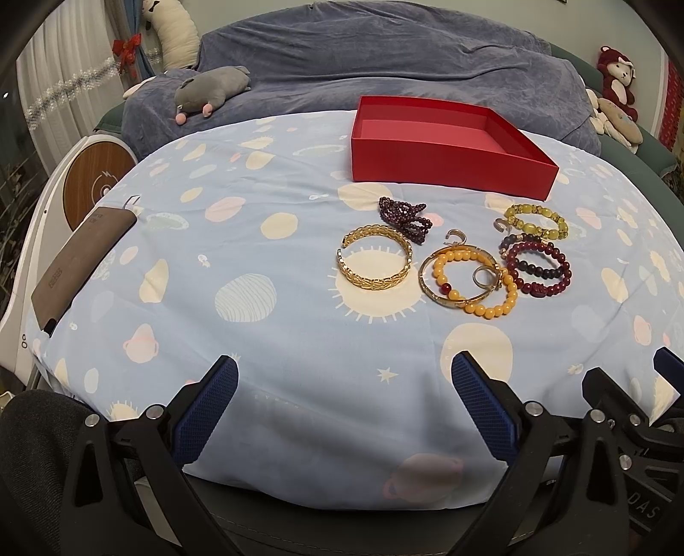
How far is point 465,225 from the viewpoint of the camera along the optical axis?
0.217m

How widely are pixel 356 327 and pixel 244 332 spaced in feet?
0.243

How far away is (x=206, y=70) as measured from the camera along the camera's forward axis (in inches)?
40.98

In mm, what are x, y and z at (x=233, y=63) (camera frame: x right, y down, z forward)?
(-622, -1217, 1029)

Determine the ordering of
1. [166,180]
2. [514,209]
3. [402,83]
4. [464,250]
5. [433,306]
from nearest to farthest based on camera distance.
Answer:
[433,306]
[464,250]
[514,209]
[166,180]
[402,83]

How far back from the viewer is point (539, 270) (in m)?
0.174

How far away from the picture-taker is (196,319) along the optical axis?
0.562ft

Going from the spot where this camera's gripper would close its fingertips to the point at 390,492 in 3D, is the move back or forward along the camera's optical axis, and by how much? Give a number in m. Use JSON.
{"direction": "back", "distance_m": 0.033}

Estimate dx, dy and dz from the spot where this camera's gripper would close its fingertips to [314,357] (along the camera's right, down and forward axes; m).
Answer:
(-0.016, 0.013, 0.021)

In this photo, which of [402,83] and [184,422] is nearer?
[184,422]

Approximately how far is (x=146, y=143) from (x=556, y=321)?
1.420m

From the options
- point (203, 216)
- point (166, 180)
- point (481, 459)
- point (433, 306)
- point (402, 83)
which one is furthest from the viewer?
point (402, 83)

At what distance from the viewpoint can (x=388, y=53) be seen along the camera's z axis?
35.69 inches

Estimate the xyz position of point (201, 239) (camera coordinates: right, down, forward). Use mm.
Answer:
(-137, -38, 228)

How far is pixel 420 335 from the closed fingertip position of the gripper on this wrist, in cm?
5.5

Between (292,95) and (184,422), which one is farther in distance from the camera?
(292,95)

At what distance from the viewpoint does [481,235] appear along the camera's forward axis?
0.209m

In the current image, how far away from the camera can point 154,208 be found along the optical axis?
285 mm

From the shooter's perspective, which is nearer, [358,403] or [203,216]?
[358,403]

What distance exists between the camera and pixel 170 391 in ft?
0.445

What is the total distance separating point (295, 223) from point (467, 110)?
39.3cm

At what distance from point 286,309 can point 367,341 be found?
0.058 meters

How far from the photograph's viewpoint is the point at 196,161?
37.1 centimetres

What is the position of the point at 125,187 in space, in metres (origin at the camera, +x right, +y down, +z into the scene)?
(-0.434, -0.180, 0.368)

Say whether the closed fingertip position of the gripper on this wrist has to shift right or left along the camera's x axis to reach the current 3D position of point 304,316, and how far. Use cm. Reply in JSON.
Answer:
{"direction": "left", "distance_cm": 2.5}

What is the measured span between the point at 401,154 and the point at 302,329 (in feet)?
0.625

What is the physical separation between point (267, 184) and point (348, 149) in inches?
4.96
